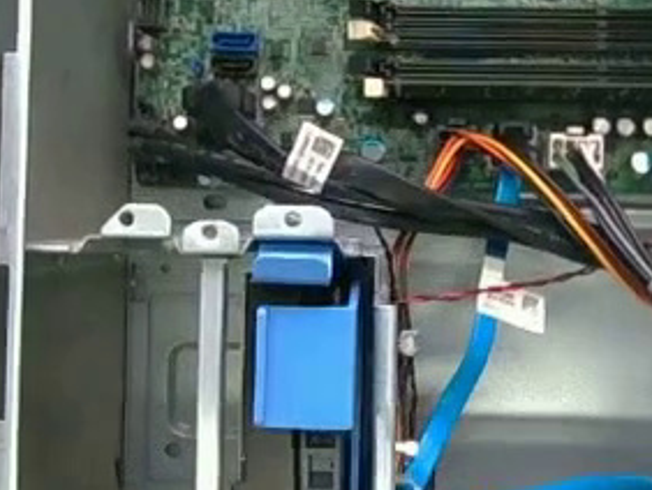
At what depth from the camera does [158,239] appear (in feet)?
0.662

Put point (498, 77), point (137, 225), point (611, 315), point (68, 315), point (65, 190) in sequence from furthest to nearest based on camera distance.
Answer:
point (611, 315) → point (498, 77) → point (68, 315) → point (65, 190) → point (137, 225)

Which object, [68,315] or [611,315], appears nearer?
[68,315]

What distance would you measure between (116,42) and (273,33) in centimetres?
5.9

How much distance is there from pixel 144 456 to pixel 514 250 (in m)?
0.165

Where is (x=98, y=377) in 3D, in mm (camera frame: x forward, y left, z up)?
(324, 78, -45)

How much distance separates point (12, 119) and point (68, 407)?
124mm

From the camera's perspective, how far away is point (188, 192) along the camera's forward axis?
1.120 feet

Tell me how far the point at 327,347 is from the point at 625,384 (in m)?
0.191

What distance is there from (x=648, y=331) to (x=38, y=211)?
236 millimetres

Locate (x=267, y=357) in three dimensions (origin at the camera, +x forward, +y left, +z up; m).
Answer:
(0.199, 0.012, -0.024)

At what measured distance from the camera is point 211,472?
0.669 ft

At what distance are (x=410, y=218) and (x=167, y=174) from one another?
0.103 meters

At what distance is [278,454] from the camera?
0.205 meters

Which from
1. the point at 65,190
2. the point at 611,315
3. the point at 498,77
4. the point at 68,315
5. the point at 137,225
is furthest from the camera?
the point at 611,315

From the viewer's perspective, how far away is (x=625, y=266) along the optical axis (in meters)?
0.278

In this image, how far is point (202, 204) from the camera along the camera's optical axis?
34.0 cm

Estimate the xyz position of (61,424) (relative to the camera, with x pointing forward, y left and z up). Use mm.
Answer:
(284, 80, -54)

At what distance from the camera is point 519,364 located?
35.1 centimetres

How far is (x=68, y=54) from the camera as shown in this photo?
0.858 ft

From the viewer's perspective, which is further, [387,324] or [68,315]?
[68,315]

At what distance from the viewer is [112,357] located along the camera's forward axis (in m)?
0.340

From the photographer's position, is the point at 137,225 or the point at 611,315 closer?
the point at 137,225
